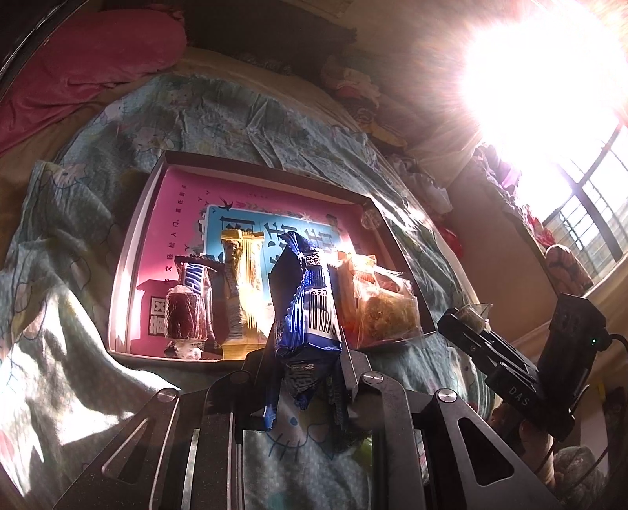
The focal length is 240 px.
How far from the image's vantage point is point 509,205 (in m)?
1.193

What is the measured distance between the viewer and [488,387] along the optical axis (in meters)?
0.290

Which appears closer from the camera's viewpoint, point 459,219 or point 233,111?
point 233,111

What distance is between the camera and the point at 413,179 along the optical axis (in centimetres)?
133.7

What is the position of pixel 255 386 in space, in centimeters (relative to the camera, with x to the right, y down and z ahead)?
(-1.8, 4.0, 7.4)

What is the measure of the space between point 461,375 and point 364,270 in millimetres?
238

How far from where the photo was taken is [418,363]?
24.9 centimetres

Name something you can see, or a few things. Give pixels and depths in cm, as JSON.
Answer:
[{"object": "dark red snack", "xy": [182, 318], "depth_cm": 12.4}, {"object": "yellow packet", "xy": [243, 290], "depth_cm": 17.5}, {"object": "shallow pink-lined box", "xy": [156, 219], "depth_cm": 19.5}, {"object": "blue snack packet", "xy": [309, 306], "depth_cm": 8.5}]

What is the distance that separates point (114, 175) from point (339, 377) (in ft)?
0.956

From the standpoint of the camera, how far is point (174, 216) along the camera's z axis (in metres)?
0.208

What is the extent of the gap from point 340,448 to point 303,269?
0.166 metres

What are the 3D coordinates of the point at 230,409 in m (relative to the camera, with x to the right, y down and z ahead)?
(-0.024, 0.043, 0.062)

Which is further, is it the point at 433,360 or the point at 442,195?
the point at 442,195

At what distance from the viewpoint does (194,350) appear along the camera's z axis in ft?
0.434

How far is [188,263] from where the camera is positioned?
0.555 feet

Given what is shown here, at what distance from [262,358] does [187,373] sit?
80 millimetres

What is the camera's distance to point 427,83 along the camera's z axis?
1.259 metres

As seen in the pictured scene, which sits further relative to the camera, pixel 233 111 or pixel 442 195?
pixel 442 195
